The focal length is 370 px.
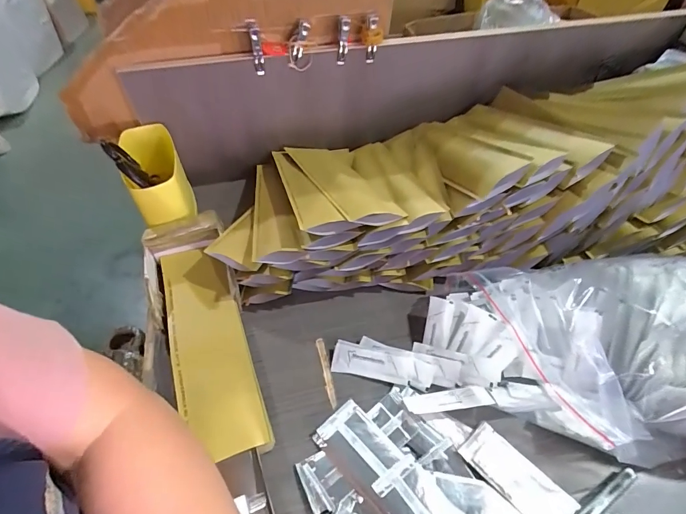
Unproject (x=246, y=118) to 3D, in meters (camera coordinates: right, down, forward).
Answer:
(-0.157, -0.225, 0.603)

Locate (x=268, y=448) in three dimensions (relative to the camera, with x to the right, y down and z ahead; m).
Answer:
(-0.075, 0.194, 0.373)

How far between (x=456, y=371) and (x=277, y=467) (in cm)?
21.8

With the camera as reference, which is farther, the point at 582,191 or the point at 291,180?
the point at 291,180

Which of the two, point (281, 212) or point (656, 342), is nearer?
point (656, 342)

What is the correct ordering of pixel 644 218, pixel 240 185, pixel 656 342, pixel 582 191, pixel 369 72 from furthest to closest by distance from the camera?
pixel 240 185 > pixel 369 72 > pixel 644 218 > pixel 582 191 > pixel 656 342

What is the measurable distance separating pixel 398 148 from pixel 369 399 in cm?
39.0

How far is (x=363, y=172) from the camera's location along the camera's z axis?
23.01 inches

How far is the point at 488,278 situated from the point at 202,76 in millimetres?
485

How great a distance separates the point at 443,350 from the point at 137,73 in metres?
0.550

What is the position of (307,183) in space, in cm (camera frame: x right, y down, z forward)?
(-4.9, -10.1, 51.0)

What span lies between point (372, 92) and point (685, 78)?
0.417 metres

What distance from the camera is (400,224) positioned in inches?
17.16

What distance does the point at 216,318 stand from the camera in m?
0.452

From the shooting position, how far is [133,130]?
1.777ft

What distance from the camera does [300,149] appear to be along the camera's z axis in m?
0.636

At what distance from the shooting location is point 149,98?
0.549 meters

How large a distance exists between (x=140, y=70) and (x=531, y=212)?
21.91 inches

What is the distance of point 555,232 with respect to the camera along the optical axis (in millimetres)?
455

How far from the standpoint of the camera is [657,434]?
1.204 ft

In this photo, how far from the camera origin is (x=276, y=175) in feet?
1.939

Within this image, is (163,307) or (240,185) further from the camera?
(240,185)

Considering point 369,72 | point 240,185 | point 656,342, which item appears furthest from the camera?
point 240,185
